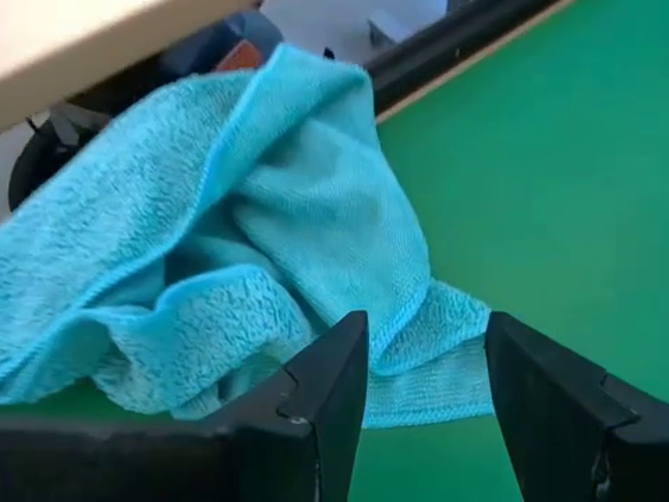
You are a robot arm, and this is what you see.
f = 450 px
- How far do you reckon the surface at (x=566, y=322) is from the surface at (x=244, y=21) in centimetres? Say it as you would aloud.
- Eighty-seven centimetres
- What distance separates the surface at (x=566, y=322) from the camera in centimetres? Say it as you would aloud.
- Nineteen centimetres
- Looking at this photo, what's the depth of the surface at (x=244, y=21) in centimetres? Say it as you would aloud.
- Eighty-seven centimetres
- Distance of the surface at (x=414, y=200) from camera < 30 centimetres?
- Yes
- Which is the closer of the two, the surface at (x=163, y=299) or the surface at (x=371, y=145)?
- The surface at (x=163, y=299)
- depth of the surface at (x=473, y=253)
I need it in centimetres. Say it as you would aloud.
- Twenty centimetres
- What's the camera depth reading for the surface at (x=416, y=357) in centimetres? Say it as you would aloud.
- Seventeen centimetres
